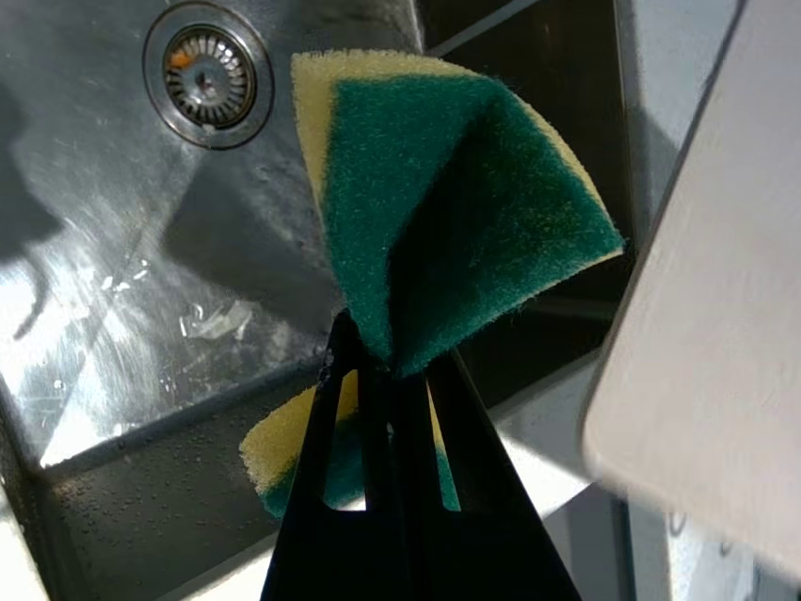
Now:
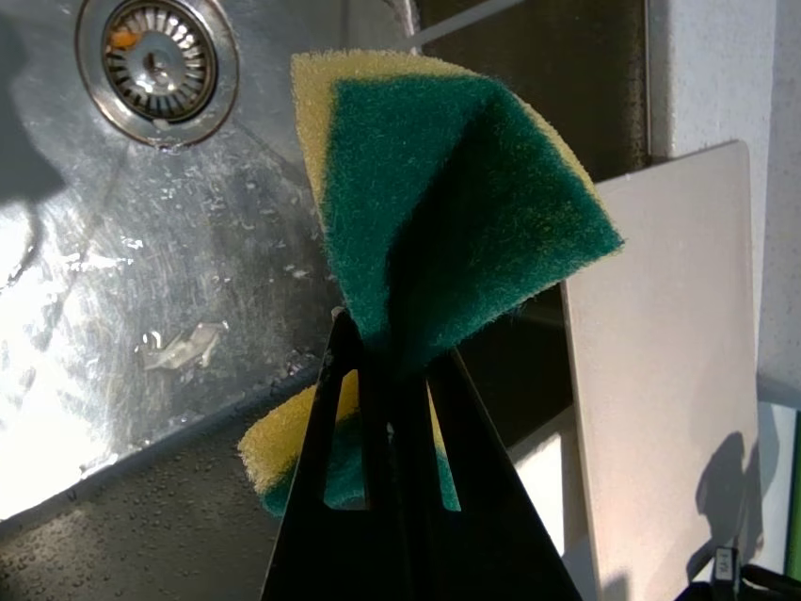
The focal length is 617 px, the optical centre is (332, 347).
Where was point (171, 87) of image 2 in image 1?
[218, 99]
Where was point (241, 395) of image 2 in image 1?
[271, 368]
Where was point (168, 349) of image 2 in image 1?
[208, 321]
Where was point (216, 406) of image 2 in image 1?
[249, 376]
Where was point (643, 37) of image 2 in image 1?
[616, 49]
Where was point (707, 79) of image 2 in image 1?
[676, 87]
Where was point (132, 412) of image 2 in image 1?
[175, 375]
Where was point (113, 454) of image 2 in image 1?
[158, 412]
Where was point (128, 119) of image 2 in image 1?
[182, 123]
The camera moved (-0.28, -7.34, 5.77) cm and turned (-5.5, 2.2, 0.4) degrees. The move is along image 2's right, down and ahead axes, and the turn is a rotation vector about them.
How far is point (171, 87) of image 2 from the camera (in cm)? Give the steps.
In image 1: (218, 99)
Lens distortion: small
With the camera's turn undone = (218, 99) rotated by (5.5, -2.2, -0.4) degrees = (185, 26)
Shift in y = 26 − 87 = -61 px
Pixels from centre = 26 − 347 = -321 px
Depth = (focal length × move down − pixels from centre × move ahead) ÷ shift = (617 × (-7.34) − (-321) × 5.77) ÷ (-61) = (-4528.78 − (-1852.17)) ÷ (-61) = -2676.61 ÷ (-61) = 43.9 cm
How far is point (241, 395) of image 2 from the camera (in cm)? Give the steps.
In image 1: (271, 368)
Lens distortion: small
With the camera's turn undone = (271, 368) rotated by (5.5, -2.2, -0.4) degrees = (247, 309)
Shift in y = 309 − 395 = -86 px
Pixels from centre = 309 − 347 = -38 px
Depth = (focal length × move down − pixels from centre × move ahead) ÷ shift = (617 × (-7.34) − (-38) × 5.77) ÷ (-86) = (-4528.78 − (-219.26)) ÷ (-86) = -4309.52 ÷ (-86) = 50.1 cm
